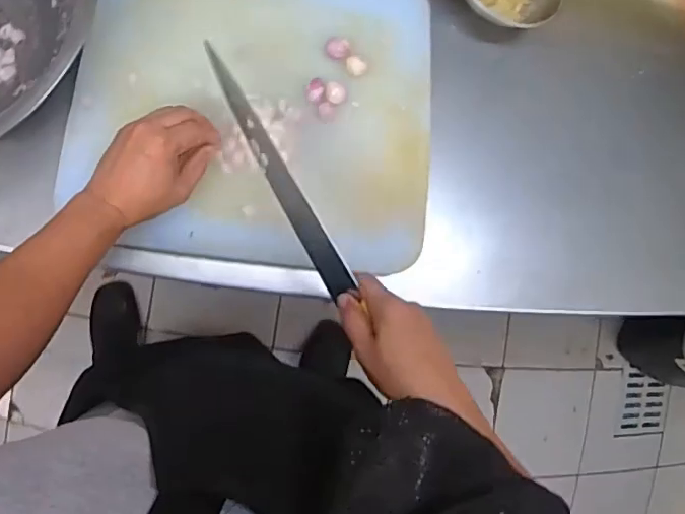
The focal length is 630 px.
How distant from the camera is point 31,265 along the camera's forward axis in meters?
0.456

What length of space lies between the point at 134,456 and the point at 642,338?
180.2cm

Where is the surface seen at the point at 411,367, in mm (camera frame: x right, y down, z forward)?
(57, 89, 497)

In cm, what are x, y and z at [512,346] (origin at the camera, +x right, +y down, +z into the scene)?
(45.4, 24.9, 162.0)

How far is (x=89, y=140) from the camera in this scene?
1.966 ft

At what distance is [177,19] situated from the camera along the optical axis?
0.623m

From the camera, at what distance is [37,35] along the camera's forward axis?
620 mm

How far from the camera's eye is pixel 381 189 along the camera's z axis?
65.1 centimetres

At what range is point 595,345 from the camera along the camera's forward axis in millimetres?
1692

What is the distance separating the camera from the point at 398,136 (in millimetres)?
663

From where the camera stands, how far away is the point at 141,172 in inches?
20.44

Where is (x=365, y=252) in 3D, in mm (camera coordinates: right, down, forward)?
(24, -4, 652)

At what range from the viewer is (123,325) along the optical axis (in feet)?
4.459
